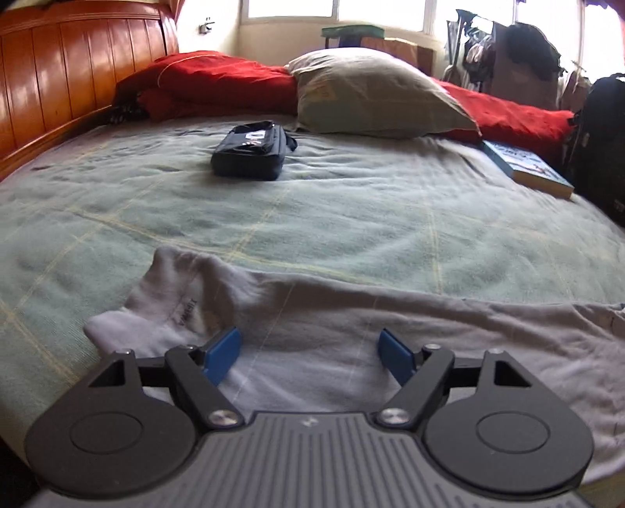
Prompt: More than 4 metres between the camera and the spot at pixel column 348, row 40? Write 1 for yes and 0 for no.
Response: 0

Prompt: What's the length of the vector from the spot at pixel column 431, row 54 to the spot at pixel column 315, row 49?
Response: Somewhere around 0.96 metres.

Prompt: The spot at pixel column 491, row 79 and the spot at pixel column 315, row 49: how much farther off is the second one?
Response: Around 0.62 metres, I think.

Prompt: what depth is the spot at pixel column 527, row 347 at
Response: Its depth is about 0.15 metres.

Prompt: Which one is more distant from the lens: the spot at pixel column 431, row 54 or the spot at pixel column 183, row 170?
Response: My answer is the spot at pixel column 431, row 54.

